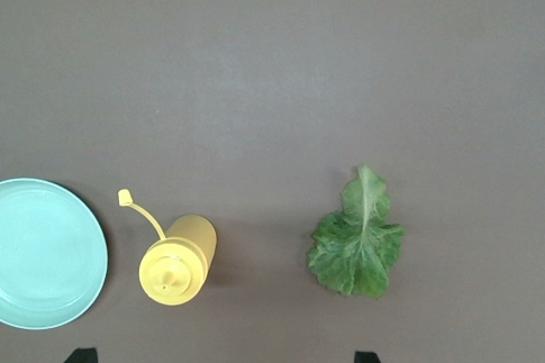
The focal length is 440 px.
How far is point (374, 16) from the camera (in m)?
0.531
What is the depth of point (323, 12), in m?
0.531
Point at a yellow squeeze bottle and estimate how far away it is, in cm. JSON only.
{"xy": [174, 266], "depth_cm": 39.8}
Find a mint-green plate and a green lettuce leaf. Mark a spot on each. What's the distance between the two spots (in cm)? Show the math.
Mint-green plate: pixel (29, 244), depth ≈ 56.4 cm
Green lettuce leaf: pixel (354, 252), depth ≈ 55.5 cm
Difference in the image plane ≈ 42.1 cm
Depth difference = 56.4 - 55.5 = 0.9 cm
Straight-line distance = sqrt(difference in the image plane^2 + depth difference^2) = sqrt(42.1^2 + 0.9^2) = 42.1 cm
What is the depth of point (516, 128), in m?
0.547
